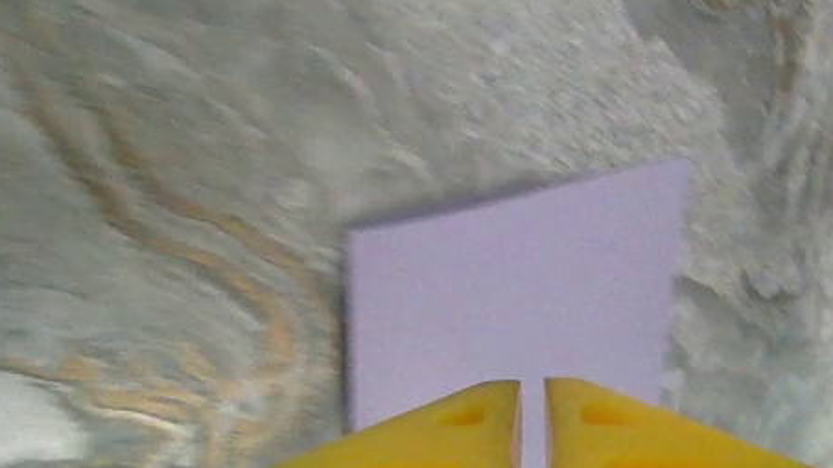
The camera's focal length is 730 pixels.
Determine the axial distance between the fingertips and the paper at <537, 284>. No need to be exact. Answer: 3 in
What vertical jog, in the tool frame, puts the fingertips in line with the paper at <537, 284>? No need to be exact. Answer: down by 1 in
